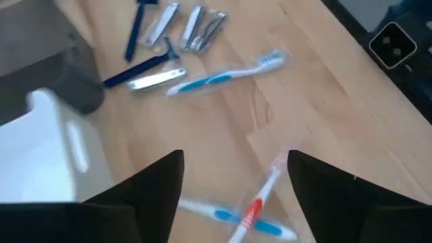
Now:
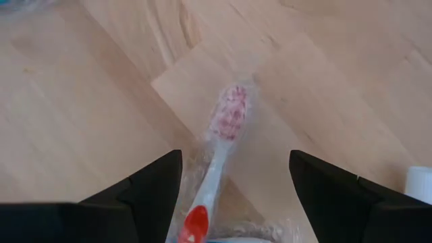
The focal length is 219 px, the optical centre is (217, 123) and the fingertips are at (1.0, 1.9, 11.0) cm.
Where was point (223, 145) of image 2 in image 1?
[276, 172]
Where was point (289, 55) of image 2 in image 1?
[317, 138]
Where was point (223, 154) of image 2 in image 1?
[275, 176]
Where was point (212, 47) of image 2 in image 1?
[279, 126]
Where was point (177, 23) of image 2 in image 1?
[263, 110]
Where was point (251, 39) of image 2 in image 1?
[298, 126]
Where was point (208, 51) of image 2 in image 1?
[276, 127]
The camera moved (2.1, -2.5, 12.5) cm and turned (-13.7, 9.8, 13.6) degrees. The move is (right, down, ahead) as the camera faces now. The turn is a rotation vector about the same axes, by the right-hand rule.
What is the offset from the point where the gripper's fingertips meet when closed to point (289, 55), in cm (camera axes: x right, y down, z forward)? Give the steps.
In image 1: (317, 138)
Lens distortion: small
Corrected for the turn = (317, 138) rotated by (13.7, -9.8, -13.6) degrees = (271, 67)
Parallax in x = 271 - 289 = -18 px
Pixels from centre = 271 - 217 = 54 px
Depth = (focal length * move right - pixels from centre * move ahead) / parallax = (219 * 2.1 - 54 * 12.5) / (-18) = (459.9 - 675) / (-18) = -215.1 / (-18) = 11.9 cm
Right of the camera = (x - centre x) * depth / focal length = (289 - 217) * 11.9 / 219 = 3.9 cm
Down from the camera = (y - centre y) * depth / focal length = (55 - 123) * 11.9 / 219 = -3.7 cm
From the fingertips = (right, down, depth) - fingertips = (3.9, -3.7, 11.9) - (1.0, 1.9, 11.0) = (2.9, -5.6, 0.9) cm
Between the fingers? no
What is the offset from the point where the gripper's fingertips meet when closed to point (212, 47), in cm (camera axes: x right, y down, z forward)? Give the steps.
In image 1: (279, 126)
Lens distortion: small
Corrected for the turn = (279, 126) rotated by (13.7, -9.8, -13.6) degrees = (234, 63)
Parallax in x = 234 - 212 = 22 px
Pixels from centre = 234 - 217 = 17 px
Depth = (focal length * move right - pixels from centre * move ahead) / parallax = (219 * 2.1 - 17 * 12.5) / 22 = (459.9 - 212.5) / 22 = 247.4 / 22 = 11.2 cm
Right of the camera = (x - centre x) * depth / focal length = (212 - 217) * 11.2 / 219 = -0.3 cm
Down from the camera = (y - centre y) * depth / focal length = (47 - 123) * 11.2 / 219 = -3.9 cm
From the fingertips = (right, down, depth) - fingertips = (-0.3, -3.9, 11.2) - (1.0, 1.9, 11.0) = (-1.3, -5.8, 0.2) cm
Between the fingers? no
